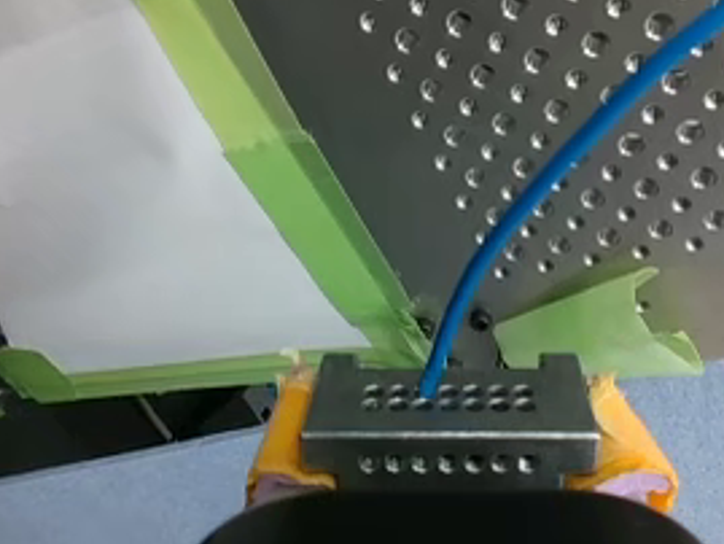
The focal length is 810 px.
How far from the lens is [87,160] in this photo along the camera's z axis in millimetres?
387

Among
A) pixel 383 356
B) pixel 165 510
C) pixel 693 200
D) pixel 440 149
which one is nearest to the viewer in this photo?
pixel 693 200

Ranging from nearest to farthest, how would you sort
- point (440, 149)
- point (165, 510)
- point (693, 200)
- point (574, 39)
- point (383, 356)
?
point (574, 39) → point (693, 200) → point (440, 149) → point (383, 356) → point (165, 510)

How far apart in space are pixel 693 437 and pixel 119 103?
0.30 metres

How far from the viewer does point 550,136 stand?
0.941 feet

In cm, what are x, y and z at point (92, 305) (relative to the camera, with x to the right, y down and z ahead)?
(-15.2, 1.9, 47.7)

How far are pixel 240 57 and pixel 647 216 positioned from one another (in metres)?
0.16

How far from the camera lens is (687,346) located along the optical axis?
0.34 metres

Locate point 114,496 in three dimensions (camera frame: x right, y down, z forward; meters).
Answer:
(-0.148, 0.135, 0.501)

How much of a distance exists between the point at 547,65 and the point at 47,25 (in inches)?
7.83

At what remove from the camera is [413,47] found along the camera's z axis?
281 millimetres

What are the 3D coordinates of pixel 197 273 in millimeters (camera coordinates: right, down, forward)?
(-82, 1, 416)

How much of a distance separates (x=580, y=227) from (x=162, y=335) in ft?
0.86

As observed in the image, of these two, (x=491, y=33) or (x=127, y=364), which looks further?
(x=127, y=364)

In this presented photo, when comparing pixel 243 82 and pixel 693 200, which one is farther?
pixel 243 82

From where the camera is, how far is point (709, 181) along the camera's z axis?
11.00 inches

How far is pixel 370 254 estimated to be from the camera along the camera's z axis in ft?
1.19

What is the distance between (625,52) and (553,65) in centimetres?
2.4

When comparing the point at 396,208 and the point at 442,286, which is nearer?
the point at 396,208

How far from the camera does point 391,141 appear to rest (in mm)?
313

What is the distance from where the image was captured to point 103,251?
0.44 metres

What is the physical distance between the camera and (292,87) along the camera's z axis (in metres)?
0.31

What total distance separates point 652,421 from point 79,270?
0.31m
